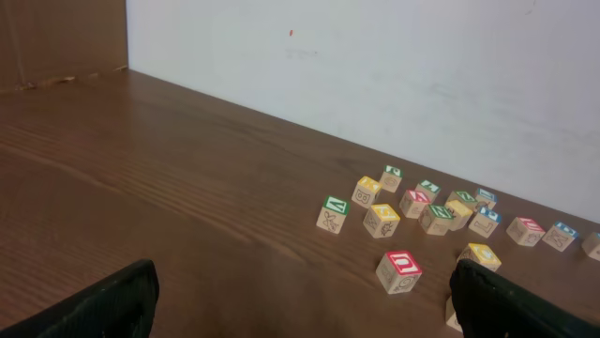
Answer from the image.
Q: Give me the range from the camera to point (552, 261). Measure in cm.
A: The camera is 43.1 centimetres from point (552, 261).
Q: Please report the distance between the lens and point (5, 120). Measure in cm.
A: Looks like 40.3 centimetres.
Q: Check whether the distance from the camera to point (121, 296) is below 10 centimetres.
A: Yes
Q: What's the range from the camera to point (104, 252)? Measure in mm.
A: 274 millimetres, roughly.
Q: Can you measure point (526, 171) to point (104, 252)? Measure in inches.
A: ~26.4 inches
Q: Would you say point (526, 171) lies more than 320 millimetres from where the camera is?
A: Yes
